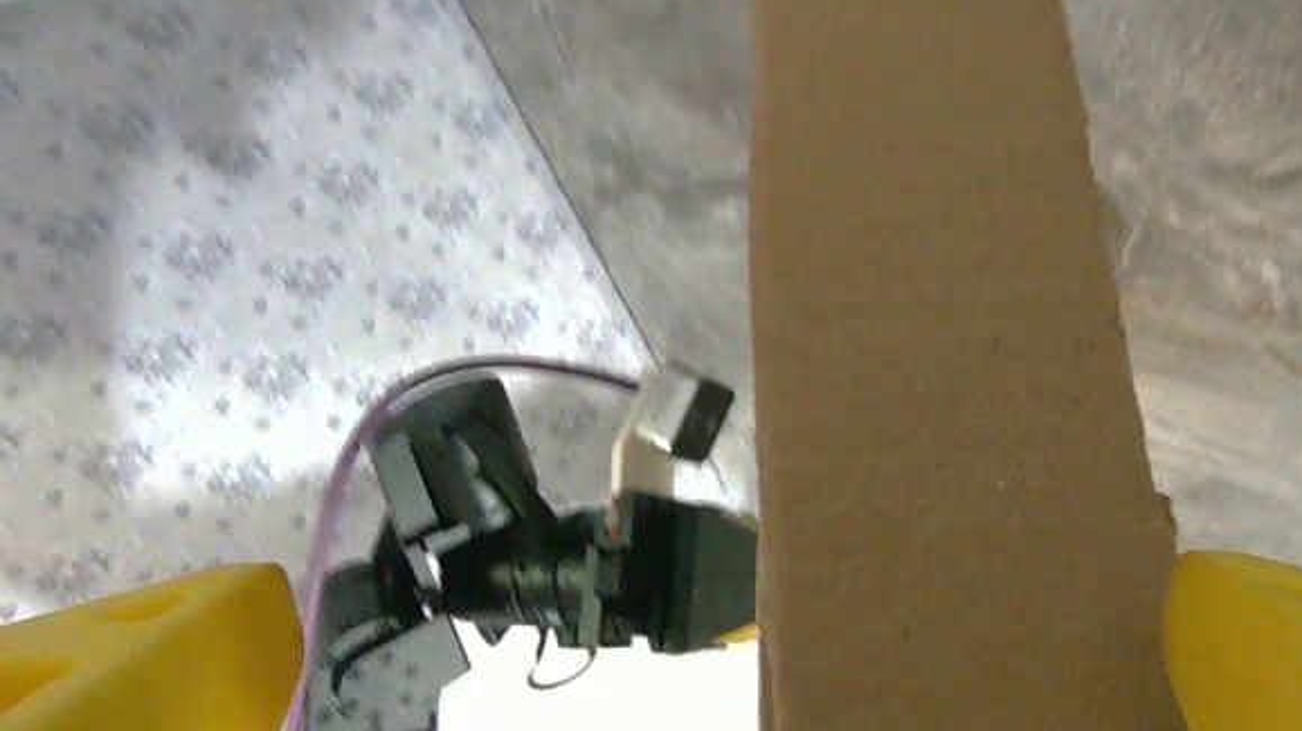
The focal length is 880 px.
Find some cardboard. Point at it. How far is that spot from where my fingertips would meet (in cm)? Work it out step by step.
Where the fingertips would meet: at (732, 599), depth ≈ 9.3 cm
Cardboard: at (968, 556), depth ≈ 10.6 cm
Ahead = object depth - fingertip depth = 10.6 - 9.3 = 1.3 cm
Right of the fingertips ≈ 2.9 cm
Down from the fingertips ≈ 0.0 cm
Total distance = sqrt(ahead^2 + right^2 + down^2) = sqrt(1.3^2 + 2.9^2 + 0.0^2) = 3.2 cm
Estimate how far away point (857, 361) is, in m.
0.118
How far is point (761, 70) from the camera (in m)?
0.142
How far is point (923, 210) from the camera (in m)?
0.128
